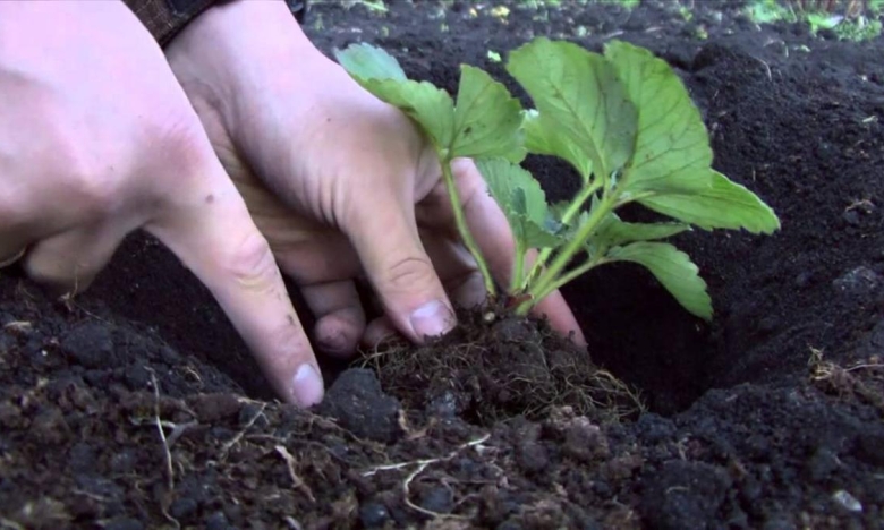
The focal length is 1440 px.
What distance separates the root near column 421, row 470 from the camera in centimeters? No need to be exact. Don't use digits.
Forty-four centimetres
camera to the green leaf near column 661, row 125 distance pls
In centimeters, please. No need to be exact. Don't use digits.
Forty-nine centimetres
